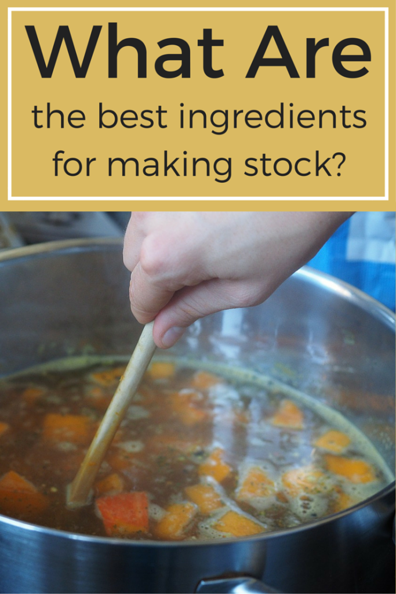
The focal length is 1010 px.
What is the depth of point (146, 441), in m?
0.944
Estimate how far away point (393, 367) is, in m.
0.926
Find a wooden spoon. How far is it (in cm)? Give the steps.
Location: (111, 419)
Opposite edges: (72, 506), (152, 323)
Apparent size = √((152 − 72)² + (506 − 323)²) = 200 px
True size ≈ 15.0 cm
Distance = focal length × true size ÷ apparent size = 1010 × 15.0 ÷ 200 = 75.8 cm
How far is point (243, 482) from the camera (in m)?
0.895
